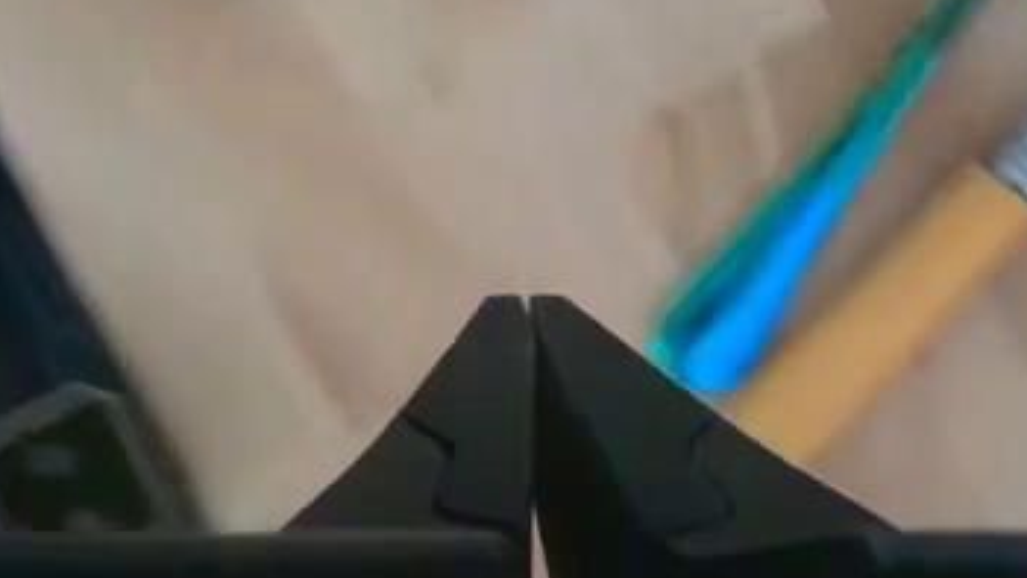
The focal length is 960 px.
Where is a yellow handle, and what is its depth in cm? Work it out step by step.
Position in the image: (837, 368)
Endpoints: (855, 285), (920, 349)
Span in the image = sqrt((920 - 855)^2 + (349 - 285)^2) = 91 px
True span: about 1.5 cm
Depth = focal length * true span / span in the image = 960 * 1.5 / 91 = 15.8 cm
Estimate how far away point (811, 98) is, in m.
0.17
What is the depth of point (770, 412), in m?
0.18
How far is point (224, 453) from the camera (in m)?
0.25
